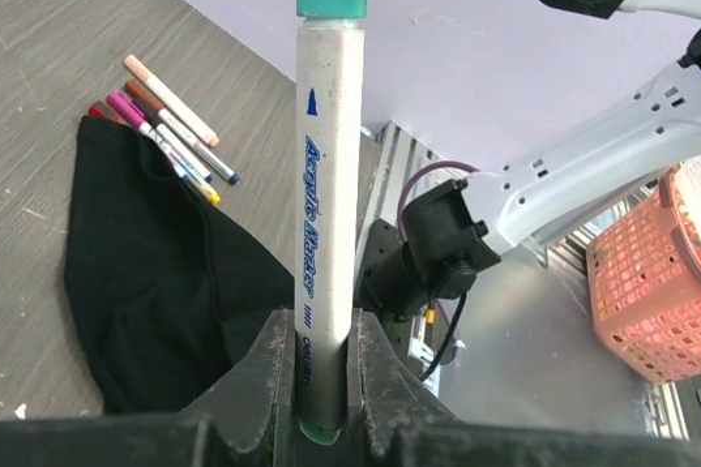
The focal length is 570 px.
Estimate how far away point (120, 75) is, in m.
0.55
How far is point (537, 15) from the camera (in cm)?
65.0
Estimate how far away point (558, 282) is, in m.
0.83
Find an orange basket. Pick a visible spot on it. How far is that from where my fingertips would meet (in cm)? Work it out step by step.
Where the fingertips would meet: pixel (315, 326), depth ≈ 14.9 cm
Orange basket: pixel (669, 328), depth ≈ 72.7 cm
Forward = object depth − fingertip depth = 72.7 − 14.9 = 57.8 cm
Right of the fingertips ≈ 45.0 cm
Down from the fingertips ≈ 7.2 cm
Distance = √(forward² + right² + down²) = √(57.8² + 45.0² + 7.2²) = 73.6 cm
